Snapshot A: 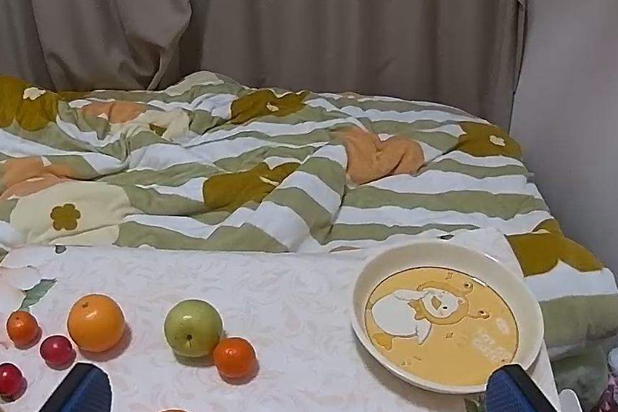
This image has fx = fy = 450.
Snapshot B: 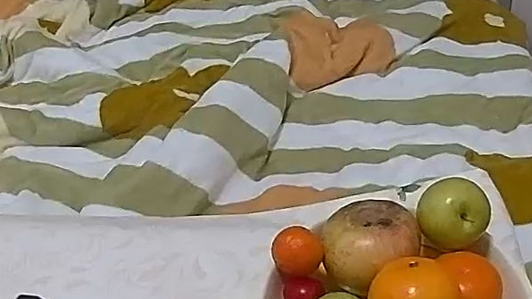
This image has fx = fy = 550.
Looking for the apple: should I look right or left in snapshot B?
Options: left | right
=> right
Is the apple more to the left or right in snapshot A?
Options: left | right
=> left
